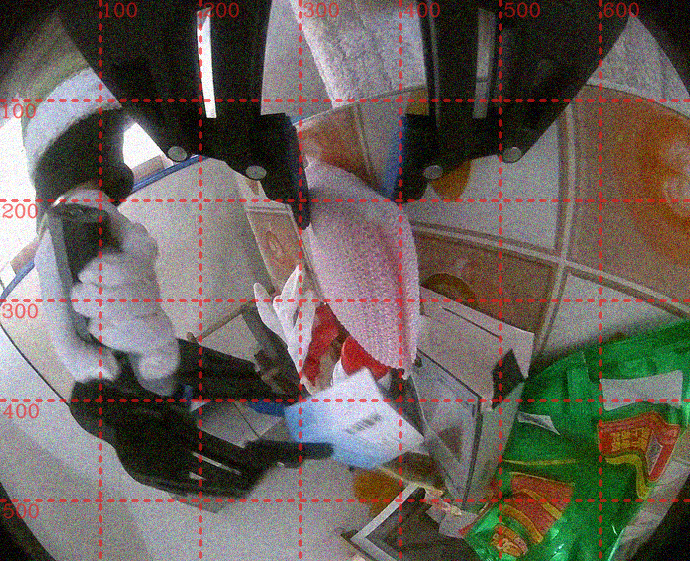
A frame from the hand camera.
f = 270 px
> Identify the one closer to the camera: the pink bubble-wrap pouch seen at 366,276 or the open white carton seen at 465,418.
The pink bubble-wrap pouch
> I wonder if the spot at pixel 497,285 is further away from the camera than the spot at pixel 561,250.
Yes
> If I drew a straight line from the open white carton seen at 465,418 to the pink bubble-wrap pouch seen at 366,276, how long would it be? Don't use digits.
Nine centimetres
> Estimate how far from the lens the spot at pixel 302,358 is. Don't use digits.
Twenty-seven centimetres
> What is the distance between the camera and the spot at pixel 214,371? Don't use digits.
Eighteen centimetres
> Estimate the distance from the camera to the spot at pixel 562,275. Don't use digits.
Eight centimetres
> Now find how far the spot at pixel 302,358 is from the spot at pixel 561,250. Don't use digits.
Twenty-five centimetres
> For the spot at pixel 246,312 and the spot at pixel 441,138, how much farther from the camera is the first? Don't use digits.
Ninety-nine centimetres
